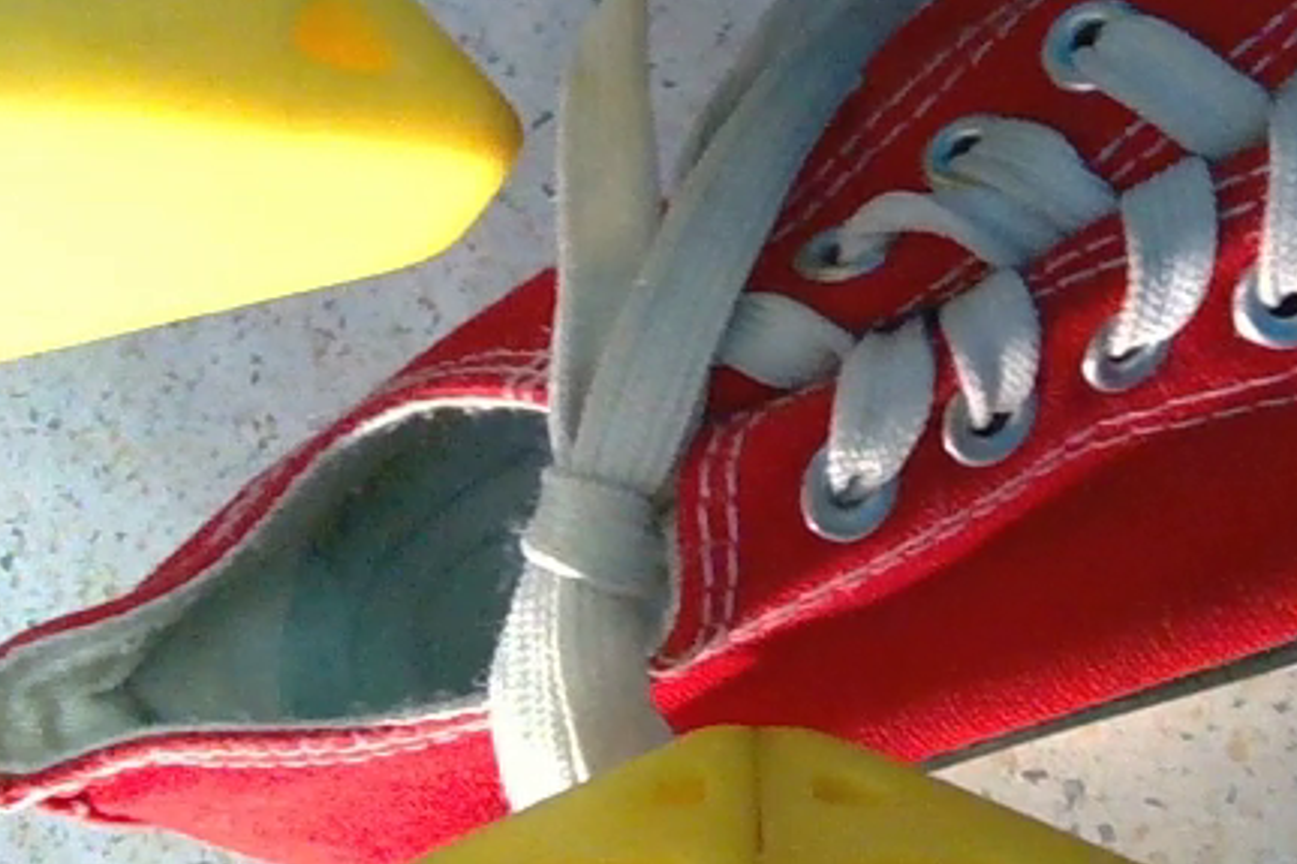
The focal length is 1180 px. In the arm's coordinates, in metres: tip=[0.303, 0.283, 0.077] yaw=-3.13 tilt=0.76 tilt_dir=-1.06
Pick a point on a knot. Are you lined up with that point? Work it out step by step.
Knot: pixel (576, 522)
Where the gripper would land, going straight down: (891, 739)
Gap right in the image ≈ -0.015 m
Gap up in the image ≈ 0.022 m
Image right, in the arm's axes = (cos(yaw), sin(yaw)) = (cos(-3.13), sin(-3.13)) = (-1.000, -0.012)
Image up, in the arm's axes = (-sin(yaw), cos(yaw)) = (0.012, -1.000)
Move = gap right · image right + gap up · image up = -0.015 · (-1.000, -0.012) + 0.022 · (0.012, -1.000) = (0.015, -0.022) m
New position = tip + move = (0.303, 0.283) + (0.015, -0.022) = (0.318, 0.261) m
Length of the move = √(0.015² + (-0.022)²) = 0.027 m
Lined up (within 0.02 m)? 0.027 ≥ 0.02, so no
